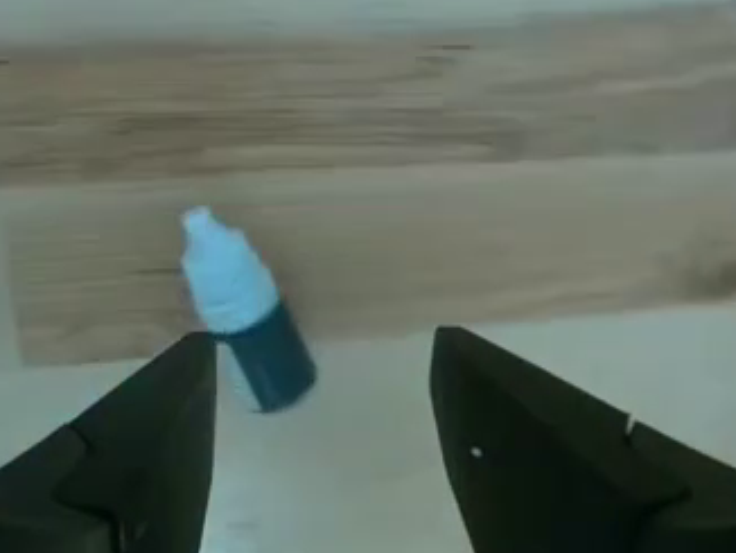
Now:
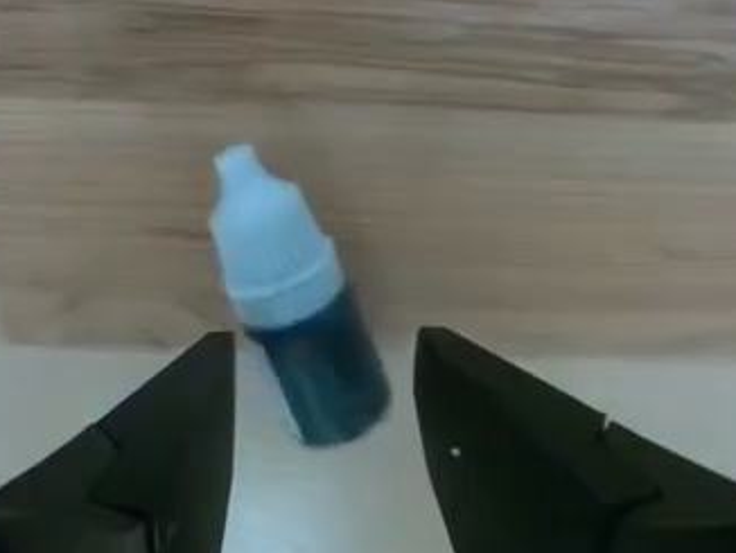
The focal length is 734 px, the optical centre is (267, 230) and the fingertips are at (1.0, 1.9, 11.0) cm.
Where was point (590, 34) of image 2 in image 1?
[427, 112]
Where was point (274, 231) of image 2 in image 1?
[228, 264]
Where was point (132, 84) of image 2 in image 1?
[121, 169]
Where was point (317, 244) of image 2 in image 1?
[259, 270]
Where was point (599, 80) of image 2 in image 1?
[434, 140]
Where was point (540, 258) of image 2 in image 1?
[412, 262]
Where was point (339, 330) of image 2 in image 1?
[281, 329]
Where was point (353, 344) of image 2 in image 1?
[290, 337]
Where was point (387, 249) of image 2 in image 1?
[310, 269]
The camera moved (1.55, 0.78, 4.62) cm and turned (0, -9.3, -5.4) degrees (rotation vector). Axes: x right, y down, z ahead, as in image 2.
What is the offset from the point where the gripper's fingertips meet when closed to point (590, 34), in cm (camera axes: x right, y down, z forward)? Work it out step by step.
Same point in image 1: (427, 112)
Lens distortion: small
With the camera's turn undone = (427, 112) rotated by (0, 9.3, 5.4) degrees = (569, 128)
Shift in y = 128 - 34 = 94 px
Pixels from centre = 128 - 230 = -102 px
Depth = (focal length * move down - pixels from centre * move ahead) / shift = (734 * 0.78 - (-102) * 4.62) / 94 = (572.52 - (-471.24)) / 94 = 1043.76 / 94 = 11.1 cm
Right of the camera = (x - centre x) * depth / focal length = (590 - 267) * 11.1 / 734 = 4.9 cm
Down from the camera = (y - centre y) * depth / focal length = (34 - 230) * 11.1 / 734 = -3.0 cm
From the fingertips = (right, down, depth) - fingertips = (4.9, -3.0, 11.1) - (1.0, 1.9, 11.0) = (3.9, -4.9, 0.1) cm
Between the fingers? no
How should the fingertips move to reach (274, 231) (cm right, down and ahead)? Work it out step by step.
Same point in image 1: (228, 264)
Lens distortion: small
With the camera's turn undone = (228, 264) rotated by (0, 9.3, 5.4) degrees = (344, 266)
Shift in x = 344 - 274 = 70 px
Pixels from centre = 344 - 267 = 77 px
Depth = (focal length * move right - pixels from centre * move ahead) / shift = (734 * 1.55 - 77 * 4.62) / 70 = (1137.7 - 355.74) / 70 = 781.96 / 70 = 11.2 cm
Right of the camera = (x - centre x) * depth / focal length = (274 - 267) * 11.2 / 734 = 0.1 cm
Down from the camera = (y - centre y) * depth / focal length = (231 - 230) * 11.2 / 734 = 0.0 cm
From the fingertips = (right, down, depth) - fingertips = (0.1, 0.0, 11.2) - (1.0, 1.9, 11.0) = (-0.9, -1.9, 0.2) cm
Between the fingers? maybe
